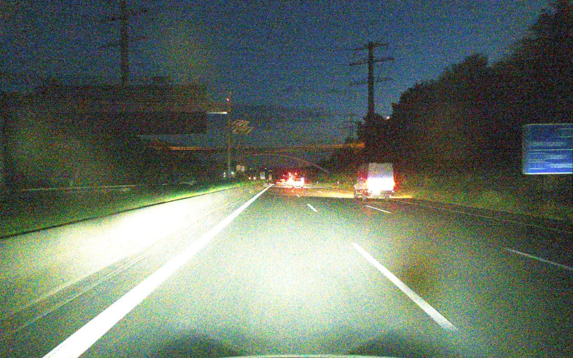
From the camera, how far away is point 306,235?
1284 centimetres

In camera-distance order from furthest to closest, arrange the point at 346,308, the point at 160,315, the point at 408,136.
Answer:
the point at 408,136 > the point at 346,308 > the point at 160,315

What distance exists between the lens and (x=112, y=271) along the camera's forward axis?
7.76 meters

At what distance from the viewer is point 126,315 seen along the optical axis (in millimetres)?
5283

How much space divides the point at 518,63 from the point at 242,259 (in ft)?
156

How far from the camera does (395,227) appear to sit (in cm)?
1550

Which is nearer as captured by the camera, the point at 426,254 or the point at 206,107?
the point at 426,254

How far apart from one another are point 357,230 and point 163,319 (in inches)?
385

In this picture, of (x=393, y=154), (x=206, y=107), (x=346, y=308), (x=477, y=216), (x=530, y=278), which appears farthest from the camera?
(x=393, y=154)

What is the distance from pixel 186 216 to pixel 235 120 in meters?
34.4

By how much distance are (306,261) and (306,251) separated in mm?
1098

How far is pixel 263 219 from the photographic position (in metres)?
17.8

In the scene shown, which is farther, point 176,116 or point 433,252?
point 176,116

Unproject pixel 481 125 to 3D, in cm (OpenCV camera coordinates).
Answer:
(1928, -489, 4869)

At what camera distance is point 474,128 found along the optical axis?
159ft

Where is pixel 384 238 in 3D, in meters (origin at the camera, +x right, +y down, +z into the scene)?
(2.37, 1.53, 12.27)

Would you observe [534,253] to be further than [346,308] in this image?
Yes

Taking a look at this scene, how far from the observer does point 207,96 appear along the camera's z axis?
4179 centimetres

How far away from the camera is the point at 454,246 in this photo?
1119cm

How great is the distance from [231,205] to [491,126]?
28146 millimetres

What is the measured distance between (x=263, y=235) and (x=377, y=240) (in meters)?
3.00

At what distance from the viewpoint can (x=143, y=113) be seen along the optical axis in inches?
1691

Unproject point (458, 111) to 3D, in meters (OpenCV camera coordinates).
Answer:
(19.83, -7.35, 57.04)
